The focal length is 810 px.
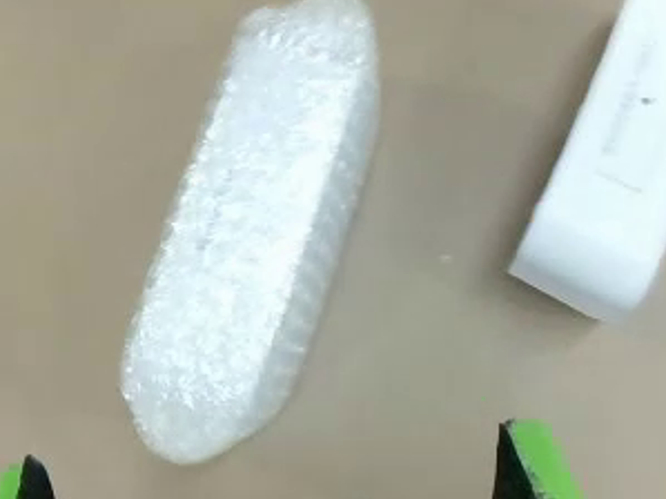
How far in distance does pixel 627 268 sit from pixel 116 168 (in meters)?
0.227

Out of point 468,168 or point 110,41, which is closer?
point 468,168

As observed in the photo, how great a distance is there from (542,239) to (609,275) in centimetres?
2.7

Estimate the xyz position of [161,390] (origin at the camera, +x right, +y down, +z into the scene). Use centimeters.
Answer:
(-5.8, 4.8, 26.8)

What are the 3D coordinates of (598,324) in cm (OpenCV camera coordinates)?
(11.4, 3.2, 33.3)

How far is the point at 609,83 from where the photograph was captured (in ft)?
0.910

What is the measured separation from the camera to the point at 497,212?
1.130 ft

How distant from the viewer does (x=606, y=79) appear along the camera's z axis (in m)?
0.278

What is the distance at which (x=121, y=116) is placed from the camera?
14.41 inches

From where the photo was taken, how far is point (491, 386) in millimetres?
333

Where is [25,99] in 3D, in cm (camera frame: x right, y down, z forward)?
(-15.0, -7.4, 37.2)

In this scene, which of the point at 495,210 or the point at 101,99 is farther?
the point at 101,99

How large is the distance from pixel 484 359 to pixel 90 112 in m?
0.214

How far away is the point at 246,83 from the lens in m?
0.278

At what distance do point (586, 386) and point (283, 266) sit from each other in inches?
5.84

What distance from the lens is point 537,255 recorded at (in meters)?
0.281

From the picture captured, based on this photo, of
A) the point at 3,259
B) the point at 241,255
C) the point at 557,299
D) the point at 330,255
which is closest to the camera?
the point at 241,255

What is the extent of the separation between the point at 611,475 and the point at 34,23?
347 millimetres

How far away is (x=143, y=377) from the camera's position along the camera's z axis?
0.880 feet

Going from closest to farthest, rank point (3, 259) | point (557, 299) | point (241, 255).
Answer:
1. point (241, 255)
2. point (557, 299)
3. point (3, 259)

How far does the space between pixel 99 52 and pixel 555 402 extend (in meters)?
0.266

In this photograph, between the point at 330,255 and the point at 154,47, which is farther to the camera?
the point at 154,47

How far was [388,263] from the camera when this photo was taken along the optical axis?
0.345 meters
